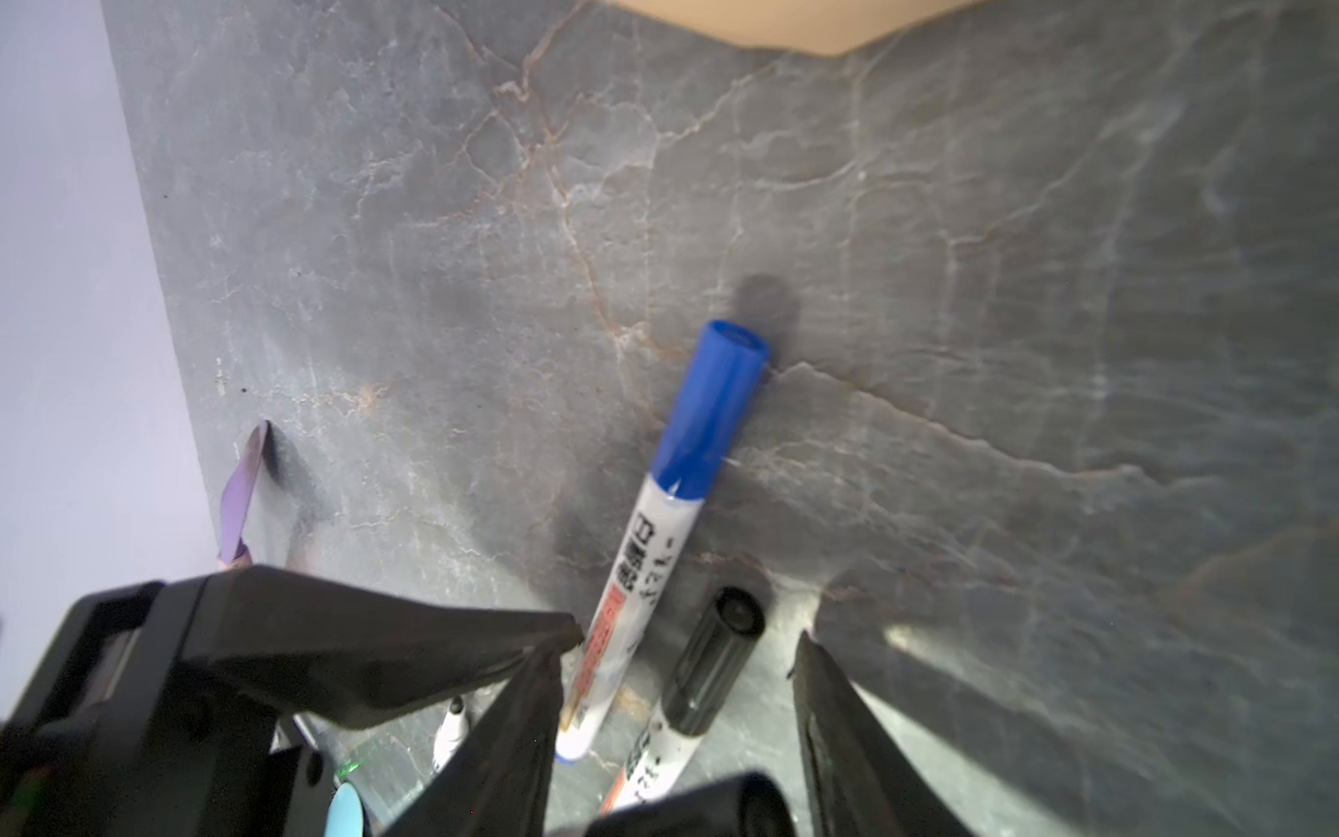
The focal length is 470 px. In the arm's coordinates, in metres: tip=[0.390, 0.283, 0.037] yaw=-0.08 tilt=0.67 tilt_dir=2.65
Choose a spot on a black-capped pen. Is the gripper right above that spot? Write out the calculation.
Black-capped pen: at (706, 671)
Spot straight below the gripper: (697, 643)
Error right in the image ~ 0.002 m
Error up in the image ~ -0.005 m
Image right, in the arm's axes = (cos(yaw), sin(yaw)) = (cos(-0.08), sin(-0.08)) = (0.997, -0.080)
Image up, in the arm's axes = (-sin(yaw), cos(yaw)) = (0.080, 0.997)
Move = error right * image right + error up * image up = 0.002 * (0.997, -0.080) + (-0.005) * (0.080, 0.997) = (0.002, -0.005) m
Goal = tip + move = (0.390, 0.283) + (0.002, -0.005) = (0.392, 0.278) m
Length of the move = sqrt(0.002**2 + (-0.005)**2) = 0.005 m
Lined up (within 0.02 m)? 0.005 < 0.02, so yes
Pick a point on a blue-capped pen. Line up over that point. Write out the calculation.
Blue-capped pen: at (678, 465)
Spot straight below the gripper: (697, 643)
Error right in the image ~ -0.005 m
Error up in the image ~ 0.037 m
Image right, in the arm's axes = (cos(yaw), sin(yaw)) = (cos(-0.08), sin(-0.08)) = (0.997, -0.080)
Image up, in the arm's axes = (-sin(yaw), cos(yaw)) = (0.080, 0.997)
Move = error right * image right + error up * image up = -0.005 * (0.997, -0.080) + 0.037 * (0.080, 0.997) = (-0.002, 0.037) m
Goal = tip + move = (0.390, 0.283) + (-0.002, 0.037) = (0.388, 0.320) m
Length of the move = sqrt((-0.002)**2 + 0.037**2) = 0.037 m
Lined up before moving (within 0.02 m)? 0.037 >= 0.02, so no
